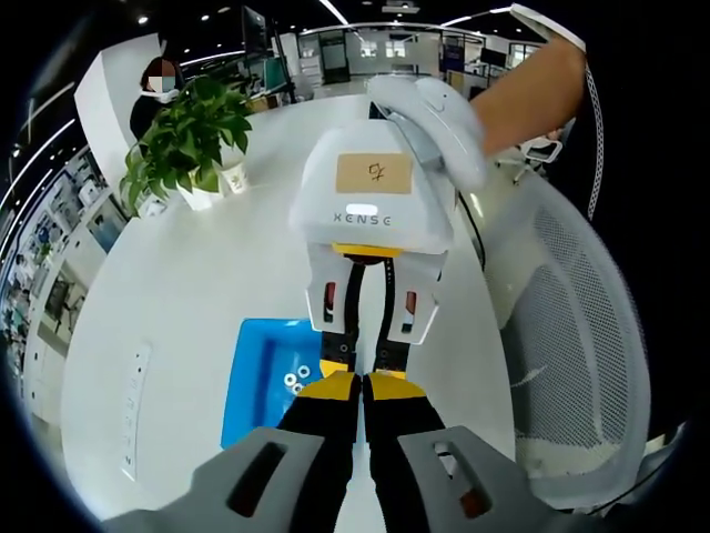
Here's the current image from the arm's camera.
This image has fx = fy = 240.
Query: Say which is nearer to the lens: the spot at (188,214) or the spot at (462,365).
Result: spot at (462,365)
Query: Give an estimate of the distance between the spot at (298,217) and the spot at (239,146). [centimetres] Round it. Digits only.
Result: 55
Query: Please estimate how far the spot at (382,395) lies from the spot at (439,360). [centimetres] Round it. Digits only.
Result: 21
